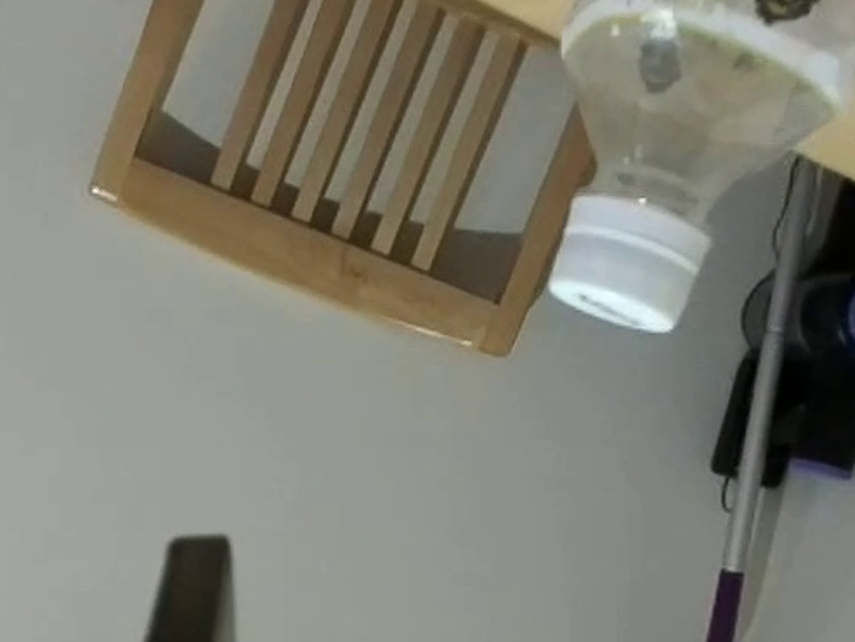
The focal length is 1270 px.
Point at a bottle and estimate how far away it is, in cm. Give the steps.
Location: (729, 16)
Edge pixels: (575, 3), (842, 103)
Size in pixels = sqrt((842 - 575)^2 + (103 - 3)^2) = 285 px
Physical size: about 5.9 cm
Depth = focal length * physical size / size in pixels = 1270 * 5.9 / 285 = 26.3 cm
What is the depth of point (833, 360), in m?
1.380
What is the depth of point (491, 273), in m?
1.484
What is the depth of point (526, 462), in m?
1.492
